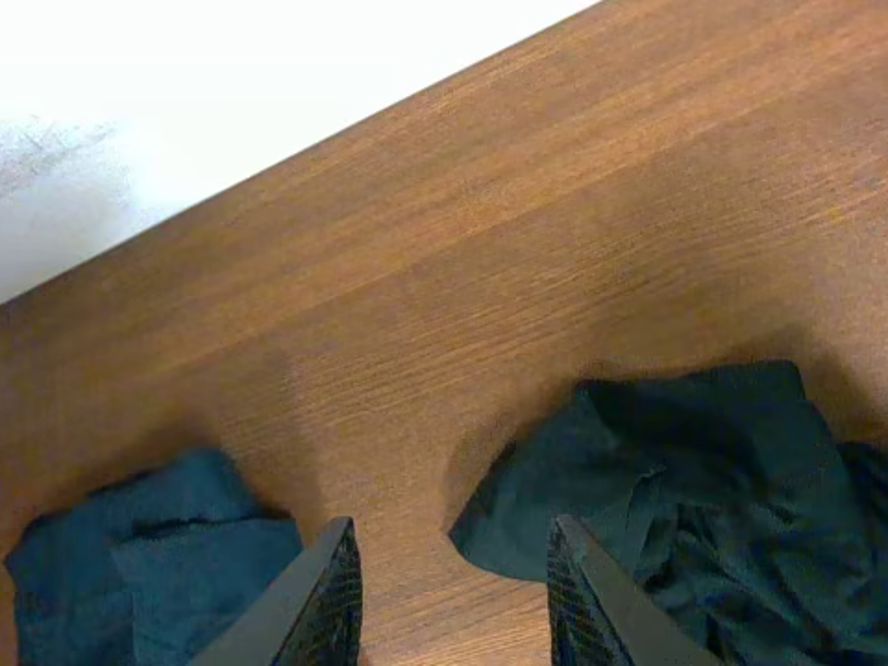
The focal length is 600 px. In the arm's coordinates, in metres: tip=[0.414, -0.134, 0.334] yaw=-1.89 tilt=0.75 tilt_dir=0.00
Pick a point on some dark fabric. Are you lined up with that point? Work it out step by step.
Dark fabric: pixel (783, 533)
Where the gripper would land if it went straight down: (592, 501)
Gap right in the image: about 0.107 m
Gap up in the image: about -0.017 m
Image right, in the arm's axes = (cos(yaw), sin(yaw)) = (cos(-1.89), sin(-1.89)) = (-0.314, -0.949)
Image up, in the arm's axes = (-sin(yaw), cos(yaw)) = (0.949, -0.314)
Move = gap right * image right + gap up * image up = 0.107 * (-0.314, -0.949) + (-0.017) * (0.949, -0.314) = (-0.050, -0.096) m
Goal = tip + move = (0.414, -0.134) + (-0.050, -0.096) = (0.364, -0.230) m
Length of the move = sqrt((-0.050)^2 + (-0.096)^2) = 0.108 m
Lined up (within 0.02 m)? 0.108 >= 0.02, so no
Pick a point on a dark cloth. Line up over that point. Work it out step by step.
Dark cloth: pixel (143, 567)
Where the gripper would land if it went straight down: (592, 501)
Gap right in the image: about -0.318 m
Gap up in the image: about -0.050 m
Image right, in the arm's axes = (cos(yaw), sin(yaw)) = (cos(-1.89), sin(-1.89)) = (-0.314, -0.949)
Image up, in the arm's axes = (-sin(yaw), cos(yaw)) = (0.949, -0.314)
Move = gap right * image right + gap up * image up = -0.318 * (-0.314, -0.949) + (-0.050) * (0.949, -0.314) = (0.052, 0.317) m
Goal = tip + move = (0.414, -0.134) + (0.052, 0.317) = (0.466, 0.183) m
Length of the move = sqrt(0.052^2 + 0.317^2) = 0.321 m
Lined up before the move (within 0.02 m)? 0.321 >= 0.02, so no
